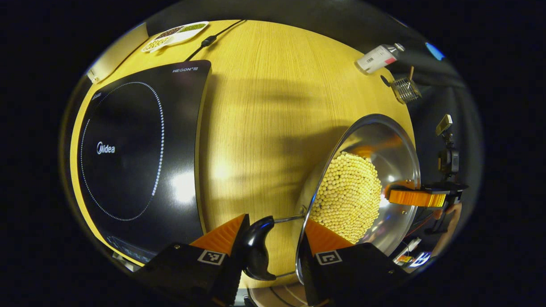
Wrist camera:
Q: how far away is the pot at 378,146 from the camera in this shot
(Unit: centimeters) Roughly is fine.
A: Estimated at 18 cm.
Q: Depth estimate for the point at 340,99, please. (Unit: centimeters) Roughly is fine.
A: It's about 23 cm away.
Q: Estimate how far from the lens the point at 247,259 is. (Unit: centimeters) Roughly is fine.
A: Close to 8 cm.
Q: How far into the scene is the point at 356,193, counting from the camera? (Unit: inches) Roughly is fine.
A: Depth: 7 in.
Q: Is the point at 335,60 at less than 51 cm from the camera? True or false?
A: true
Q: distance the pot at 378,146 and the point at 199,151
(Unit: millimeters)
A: 255 mm
